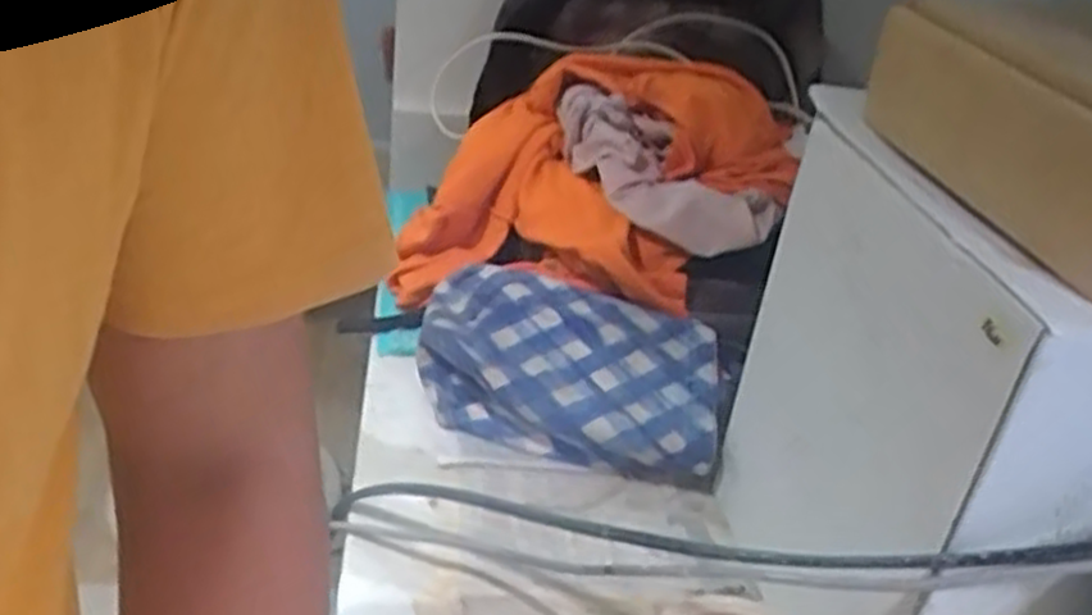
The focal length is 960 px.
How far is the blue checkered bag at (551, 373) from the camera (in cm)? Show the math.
Edges: (420, 330), (718, 419)
Physical span ~ 24.8 cm
Span in pixels = sqrt((718 - 420)**2 + (419 - 330)**2) = 311 px
Depth = focal length * physical span / span in pixels = 960 * 24.8 / 311 = 76.6 cm
